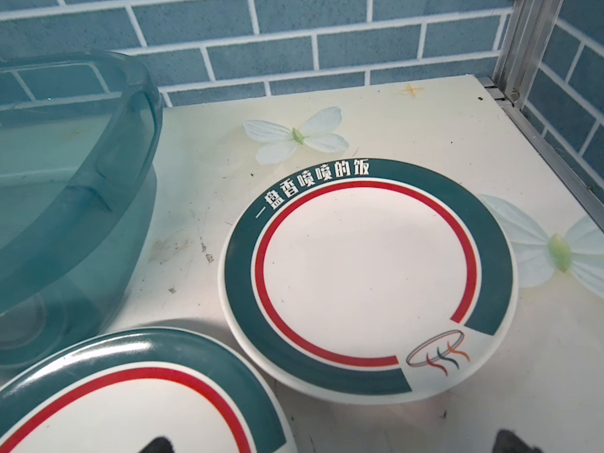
**Question:** Relative position in the image: is the lettered plate @ <144, 412> right or left of the top plate @ <369, 283>?
**Answer:** left

**Question:** Is the width of the top plate @ <369, 283> too great for fingers that open to 0.1 m? Return a boolean.
**Answer:** true

**Question:** Which direction on screen, down or up, brings the top plate @ <369, 283> to the lettered plate @ <144, 412>?
**Answer:** down

